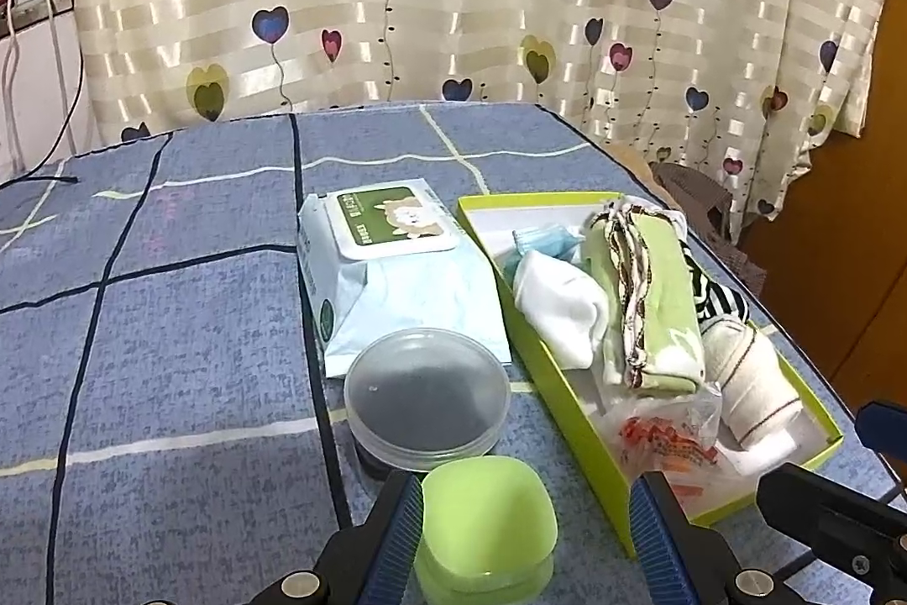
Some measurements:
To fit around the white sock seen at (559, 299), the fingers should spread 41 millimetres.
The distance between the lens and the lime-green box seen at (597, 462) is 244 millimetres.
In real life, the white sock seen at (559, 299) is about 64 millimetres long.
